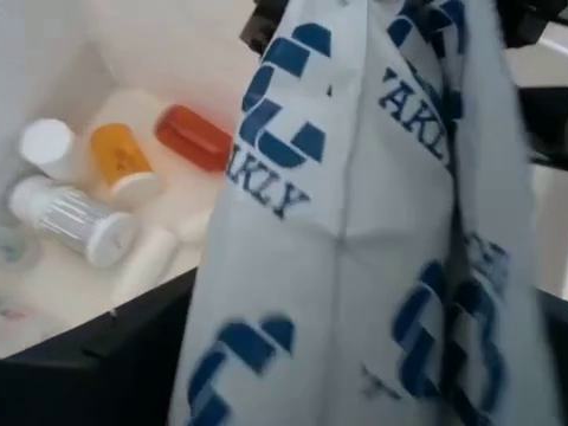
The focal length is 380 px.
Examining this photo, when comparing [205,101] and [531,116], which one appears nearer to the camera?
[531,116]

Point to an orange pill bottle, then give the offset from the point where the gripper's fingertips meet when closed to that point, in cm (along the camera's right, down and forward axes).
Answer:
(122, 160), offset (-16.1, -6.9, 24.6)

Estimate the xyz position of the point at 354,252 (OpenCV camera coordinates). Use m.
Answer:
(0.012, 0.007, 0.064)

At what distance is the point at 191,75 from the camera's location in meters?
0.342

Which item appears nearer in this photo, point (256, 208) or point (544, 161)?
point (256, 208)

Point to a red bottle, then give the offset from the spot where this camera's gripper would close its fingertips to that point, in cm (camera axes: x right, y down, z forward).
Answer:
(197,136), offset (-9.5, -9.3, 25.8)

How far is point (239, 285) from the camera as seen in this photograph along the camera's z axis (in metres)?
0.061

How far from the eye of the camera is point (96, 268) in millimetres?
344

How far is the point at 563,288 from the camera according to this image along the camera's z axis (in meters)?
0.164

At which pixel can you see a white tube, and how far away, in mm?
(154, 253), 340 mm

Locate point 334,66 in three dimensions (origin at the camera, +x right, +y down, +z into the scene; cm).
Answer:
(0.9, -2.6, 6.8)

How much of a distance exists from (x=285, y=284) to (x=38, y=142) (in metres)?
0.324

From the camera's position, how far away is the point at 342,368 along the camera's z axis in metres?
0.062

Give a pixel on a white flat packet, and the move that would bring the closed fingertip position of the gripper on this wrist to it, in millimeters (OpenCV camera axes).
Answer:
[361, 225], offset (0, -18, -44)

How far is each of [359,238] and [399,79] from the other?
3.1cm

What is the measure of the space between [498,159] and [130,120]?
38.5 cm

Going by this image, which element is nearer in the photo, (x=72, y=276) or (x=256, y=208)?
(x=256, y=208)

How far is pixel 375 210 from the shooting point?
0.217 feet

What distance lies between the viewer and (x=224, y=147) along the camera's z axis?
1.206ft

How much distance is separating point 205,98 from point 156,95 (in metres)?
0.064

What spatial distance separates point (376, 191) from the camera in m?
0.067
